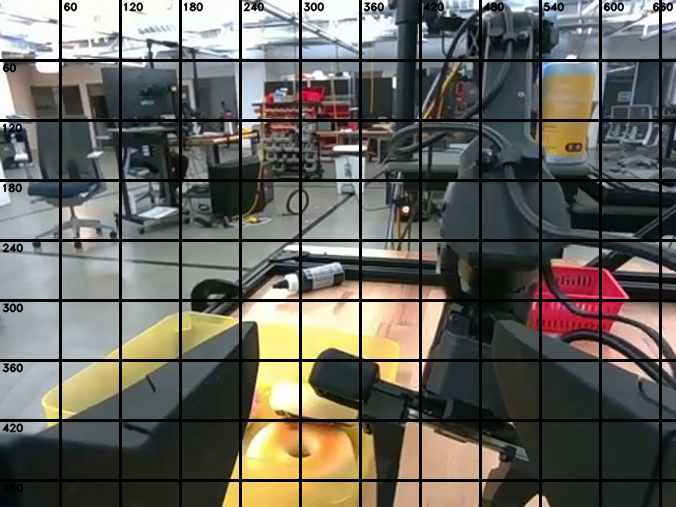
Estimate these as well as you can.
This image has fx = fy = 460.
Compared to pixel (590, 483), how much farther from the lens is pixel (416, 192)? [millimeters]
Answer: 1026 mm
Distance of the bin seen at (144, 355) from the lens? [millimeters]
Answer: 468 mm
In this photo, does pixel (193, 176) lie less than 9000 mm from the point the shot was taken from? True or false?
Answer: True
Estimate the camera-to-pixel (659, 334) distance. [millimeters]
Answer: 532 mm
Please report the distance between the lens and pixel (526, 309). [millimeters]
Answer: 285 mm
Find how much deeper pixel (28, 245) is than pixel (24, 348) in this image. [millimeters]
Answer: 1722 mm
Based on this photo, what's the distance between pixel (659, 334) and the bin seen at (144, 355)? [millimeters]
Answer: 584 mm
